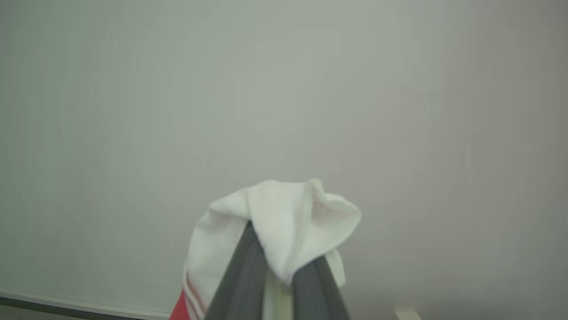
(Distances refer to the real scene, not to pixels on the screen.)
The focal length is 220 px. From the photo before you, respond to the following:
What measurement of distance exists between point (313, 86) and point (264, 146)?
0.17m

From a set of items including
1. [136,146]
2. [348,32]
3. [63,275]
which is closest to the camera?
[348,32]

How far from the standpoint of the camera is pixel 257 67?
47.2 cm

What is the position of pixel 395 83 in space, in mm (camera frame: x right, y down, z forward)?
(245, -205, 468)

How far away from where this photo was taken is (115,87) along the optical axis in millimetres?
497

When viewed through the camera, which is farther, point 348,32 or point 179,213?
point 179,213

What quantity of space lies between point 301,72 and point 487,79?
1.346 feet

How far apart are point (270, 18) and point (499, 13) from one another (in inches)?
19.05

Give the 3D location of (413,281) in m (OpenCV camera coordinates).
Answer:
(0.371, 0.294, 0.603)

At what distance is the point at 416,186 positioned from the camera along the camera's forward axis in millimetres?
527

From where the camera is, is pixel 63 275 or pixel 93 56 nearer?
pixel 93 56

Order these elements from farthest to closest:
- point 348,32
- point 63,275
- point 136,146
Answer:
1. point 63,275
2. point 136,146
3. point 348,32

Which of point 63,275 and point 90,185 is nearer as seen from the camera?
point 90,185

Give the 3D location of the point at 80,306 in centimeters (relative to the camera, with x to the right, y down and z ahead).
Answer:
(-65.4, 42.1, 66.9)

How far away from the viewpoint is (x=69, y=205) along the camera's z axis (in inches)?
23.06

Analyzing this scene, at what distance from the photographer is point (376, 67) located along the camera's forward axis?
0.46 meters

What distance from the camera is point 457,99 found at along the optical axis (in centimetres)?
46.8

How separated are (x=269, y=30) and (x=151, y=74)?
11.05 inches

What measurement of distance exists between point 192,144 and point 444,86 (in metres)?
0.59

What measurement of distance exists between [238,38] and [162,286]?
2.320 ft

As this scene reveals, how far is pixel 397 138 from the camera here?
0.50 meters

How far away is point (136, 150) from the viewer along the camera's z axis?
0.54m

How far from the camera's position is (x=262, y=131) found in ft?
1.67
